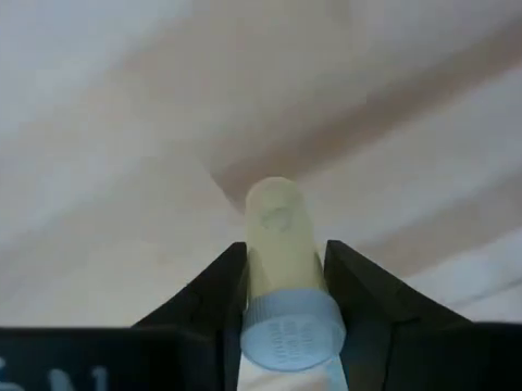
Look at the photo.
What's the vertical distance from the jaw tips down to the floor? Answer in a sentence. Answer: I'd estimate 6.4 cm.
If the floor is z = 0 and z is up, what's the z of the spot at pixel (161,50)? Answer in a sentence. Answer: It's 0.0 cm up.
